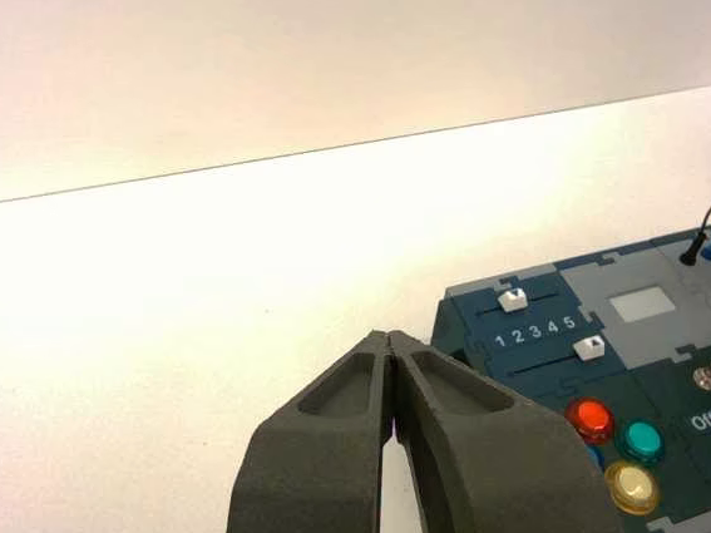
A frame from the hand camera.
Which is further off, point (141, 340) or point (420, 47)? point (420, 47)
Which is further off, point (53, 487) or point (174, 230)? point (174, 230)
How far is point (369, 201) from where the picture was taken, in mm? 641
